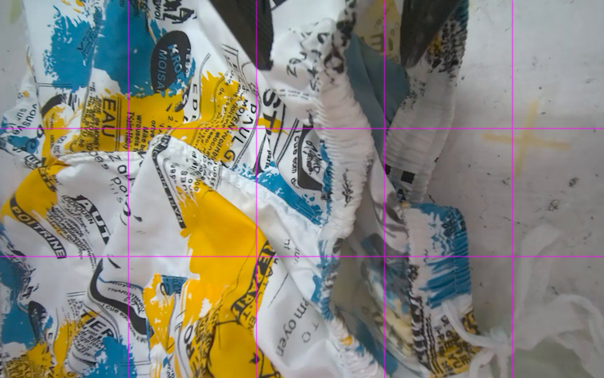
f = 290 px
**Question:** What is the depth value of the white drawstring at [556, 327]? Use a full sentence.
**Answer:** The distance from the camera to the white drawstring at [556, 327] comes out to 0.108 m.

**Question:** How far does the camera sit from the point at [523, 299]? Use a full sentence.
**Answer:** In camera coordinates, the point at [523, 299] has a depth of 0.115 m.

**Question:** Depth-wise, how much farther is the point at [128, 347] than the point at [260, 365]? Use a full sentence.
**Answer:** Subtracting the depth of the point at [260, 365] from that of the point at [128, 347] gives 0.114 m.

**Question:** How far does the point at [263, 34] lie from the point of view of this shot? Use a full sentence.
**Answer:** The distance from the camera to the point at [263, 34] is 0.090 m.

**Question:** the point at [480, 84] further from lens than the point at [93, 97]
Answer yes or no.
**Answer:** No.

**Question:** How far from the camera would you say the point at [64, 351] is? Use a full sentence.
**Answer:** The point at [64, 351] sits 0.300 m from the camera.

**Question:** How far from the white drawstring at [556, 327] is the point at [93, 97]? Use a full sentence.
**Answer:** The point at [93, 97] and the white drawstring at [556, 327] sit about 0.310 m from each other.

